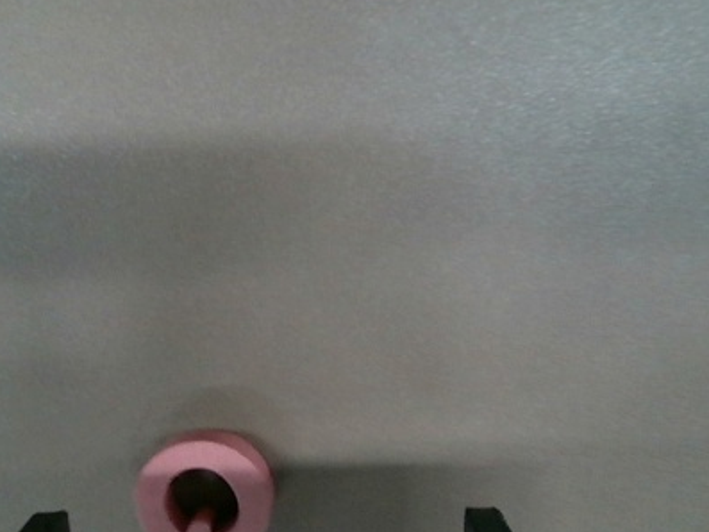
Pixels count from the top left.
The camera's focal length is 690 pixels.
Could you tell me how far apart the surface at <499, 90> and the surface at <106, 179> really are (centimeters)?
approximately 9.0 cm
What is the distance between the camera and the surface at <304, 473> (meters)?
approximately 0.168 m
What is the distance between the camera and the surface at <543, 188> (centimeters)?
approximately 15.8 cm
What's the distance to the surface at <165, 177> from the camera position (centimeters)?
approximately 15.4 cm
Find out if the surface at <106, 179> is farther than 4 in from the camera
yes
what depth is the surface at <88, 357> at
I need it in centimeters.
approximately 16.1 cm
